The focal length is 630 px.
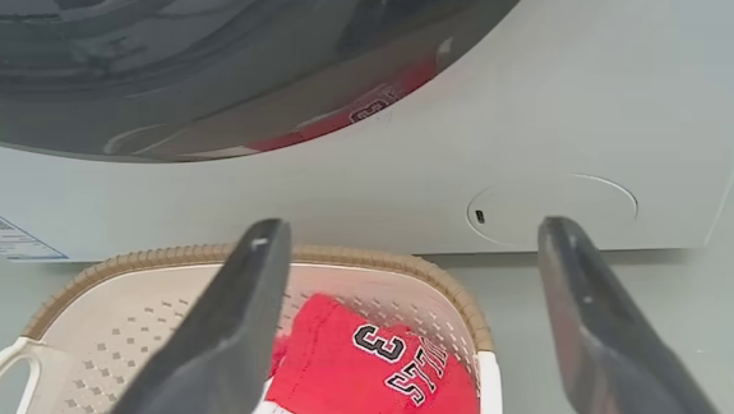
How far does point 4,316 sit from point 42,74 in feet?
1.312

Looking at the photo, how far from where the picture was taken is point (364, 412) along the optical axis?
353mm

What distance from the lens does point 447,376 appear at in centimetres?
36.4

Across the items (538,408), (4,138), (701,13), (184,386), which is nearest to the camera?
(184,386)

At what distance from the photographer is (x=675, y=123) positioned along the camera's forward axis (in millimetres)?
328

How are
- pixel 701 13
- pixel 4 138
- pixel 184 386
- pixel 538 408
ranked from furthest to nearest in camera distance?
pixel 538 408 > pixel 4 138 > pixel 701 13 > pixel 184 386

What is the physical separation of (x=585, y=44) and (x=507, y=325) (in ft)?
0.824

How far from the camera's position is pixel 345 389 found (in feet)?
1.190

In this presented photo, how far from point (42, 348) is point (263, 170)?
17.5 centimetres

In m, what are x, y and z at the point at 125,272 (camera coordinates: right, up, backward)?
(-0.149, -0.041, -0.409)

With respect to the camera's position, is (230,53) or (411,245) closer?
(230,53)

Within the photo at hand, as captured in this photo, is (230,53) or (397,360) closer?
(230,53)

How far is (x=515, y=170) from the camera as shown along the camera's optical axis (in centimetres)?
37.7

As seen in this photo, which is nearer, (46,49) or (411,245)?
(46,49)

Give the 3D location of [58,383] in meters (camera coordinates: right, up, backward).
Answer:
(-0.196, -0.113, -0.419)

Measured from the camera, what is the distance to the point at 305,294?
40.3 cm

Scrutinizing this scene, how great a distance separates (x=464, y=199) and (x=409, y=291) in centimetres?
8.0

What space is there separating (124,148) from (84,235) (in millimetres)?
194

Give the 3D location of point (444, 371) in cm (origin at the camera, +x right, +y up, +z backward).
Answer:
(4.6, -9.7, -36.7)

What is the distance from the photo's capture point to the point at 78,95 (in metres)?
0.321

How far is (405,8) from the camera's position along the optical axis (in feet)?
0.837

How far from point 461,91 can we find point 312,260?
13.4 cm

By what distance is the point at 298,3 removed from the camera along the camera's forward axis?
26.6 cm
